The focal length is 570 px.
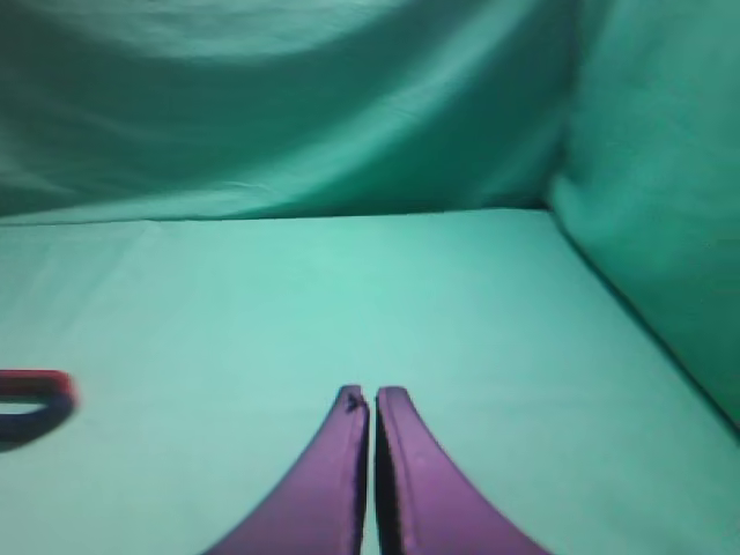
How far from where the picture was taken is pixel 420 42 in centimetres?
61.3

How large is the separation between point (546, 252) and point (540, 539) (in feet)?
1.099

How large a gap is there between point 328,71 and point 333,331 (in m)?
0.290

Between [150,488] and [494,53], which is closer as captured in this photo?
[150,488]

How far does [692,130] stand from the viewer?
43.1 centimetres

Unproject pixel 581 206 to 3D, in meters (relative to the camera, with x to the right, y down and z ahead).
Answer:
(0.224, -0.054, 0.612)

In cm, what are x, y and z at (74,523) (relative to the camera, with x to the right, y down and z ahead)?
(-18.6, 16.6, 35.6)

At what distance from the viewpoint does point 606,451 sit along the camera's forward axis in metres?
0.399

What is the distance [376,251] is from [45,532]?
384 millimetres

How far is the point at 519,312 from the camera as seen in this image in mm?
531

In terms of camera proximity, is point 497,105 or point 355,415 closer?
point 355,415

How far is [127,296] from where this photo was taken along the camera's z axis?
559 mm

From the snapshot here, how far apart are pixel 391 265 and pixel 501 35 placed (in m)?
0.270

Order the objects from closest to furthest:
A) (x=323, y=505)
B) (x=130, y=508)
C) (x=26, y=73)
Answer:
(x=323, y=505)
(x=130, y=508)
(x=26, y=73)

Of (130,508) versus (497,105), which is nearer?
(130,508)

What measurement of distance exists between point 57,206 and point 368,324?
425 millimetres

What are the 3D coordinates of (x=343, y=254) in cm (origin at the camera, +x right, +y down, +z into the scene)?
(-3.1, -0.2, 62.0)

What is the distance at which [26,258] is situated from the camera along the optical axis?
62.1 centimetres

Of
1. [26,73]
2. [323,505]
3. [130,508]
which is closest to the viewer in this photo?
[323,505]

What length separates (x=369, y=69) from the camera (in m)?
0.622

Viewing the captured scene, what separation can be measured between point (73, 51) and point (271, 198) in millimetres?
253

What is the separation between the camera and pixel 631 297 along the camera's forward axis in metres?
0.521

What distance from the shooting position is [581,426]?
41.8 cm
